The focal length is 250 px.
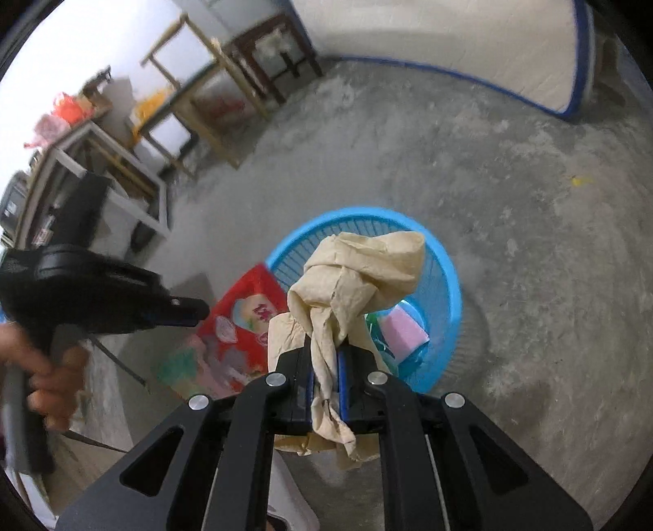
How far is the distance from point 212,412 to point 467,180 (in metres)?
0.601

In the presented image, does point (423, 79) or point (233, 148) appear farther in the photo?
point (233, 148)

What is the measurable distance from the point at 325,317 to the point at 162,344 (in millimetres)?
843

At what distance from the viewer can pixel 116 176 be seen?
105.8cm

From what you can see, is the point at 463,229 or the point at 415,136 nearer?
the point at 463,229

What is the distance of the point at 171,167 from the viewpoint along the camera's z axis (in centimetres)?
135.0

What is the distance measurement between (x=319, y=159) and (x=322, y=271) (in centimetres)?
68.8

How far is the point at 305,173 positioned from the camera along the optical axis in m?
0.709

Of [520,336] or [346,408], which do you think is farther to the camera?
[520,336]

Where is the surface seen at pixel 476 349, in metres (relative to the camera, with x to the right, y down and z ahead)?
(0.254, 0.132, 0.350)

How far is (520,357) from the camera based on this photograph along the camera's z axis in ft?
1.000

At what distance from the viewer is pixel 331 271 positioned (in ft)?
0.363

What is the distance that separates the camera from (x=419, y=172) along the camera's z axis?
54.0 cm

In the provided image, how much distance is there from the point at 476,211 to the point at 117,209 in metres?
1.691

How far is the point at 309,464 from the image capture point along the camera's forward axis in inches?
14.89

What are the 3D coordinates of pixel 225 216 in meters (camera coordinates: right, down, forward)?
(-0.338, -0.184, 0.805)

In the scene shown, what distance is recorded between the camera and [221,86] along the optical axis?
0.941 metres
